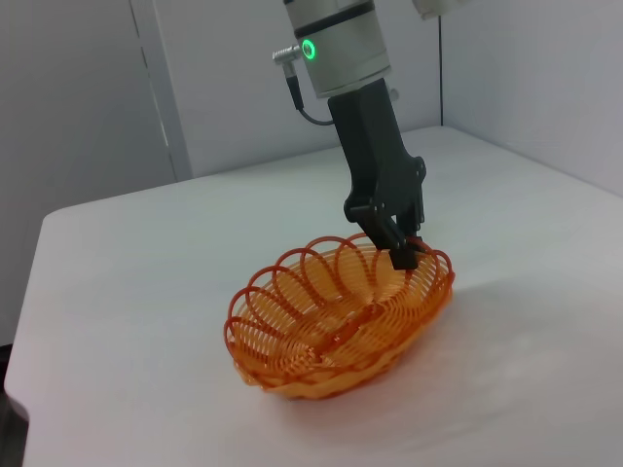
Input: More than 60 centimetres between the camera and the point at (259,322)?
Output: No.
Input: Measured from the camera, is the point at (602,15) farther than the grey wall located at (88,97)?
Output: No.
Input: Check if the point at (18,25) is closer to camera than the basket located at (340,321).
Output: No.
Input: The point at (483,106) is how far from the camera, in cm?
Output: It's about 80.9 centimetres away.
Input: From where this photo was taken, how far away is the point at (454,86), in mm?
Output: Estimated at 871 millimetres.
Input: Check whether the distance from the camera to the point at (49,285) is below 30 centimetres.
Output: No.
